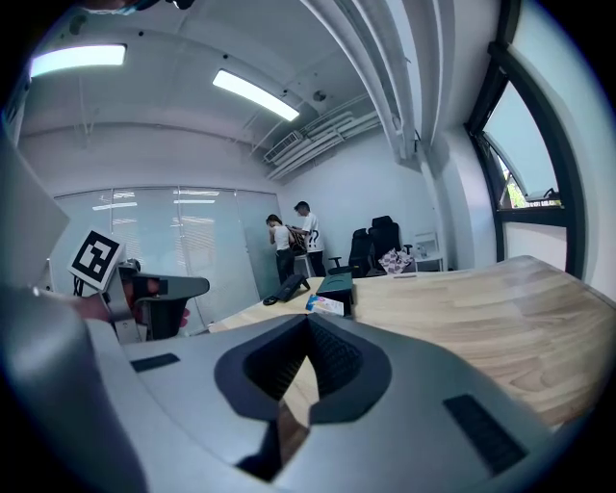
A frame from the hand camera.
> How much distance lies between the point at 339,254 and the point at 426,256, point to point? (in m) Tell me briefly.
Just about 1.66 m.
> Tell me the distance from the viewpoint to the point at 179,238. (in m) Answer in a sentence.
I'd estimate 1.92 m.
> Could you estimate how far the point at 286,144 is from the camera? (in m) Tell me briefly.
Roughly 2.55 m from the viewpoint.
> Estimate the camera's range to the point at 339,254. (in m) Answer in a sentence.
That's 3.04 m.
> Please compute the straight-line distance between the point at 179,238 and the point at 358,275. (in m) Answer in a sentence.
My estimate is 2.93 m.
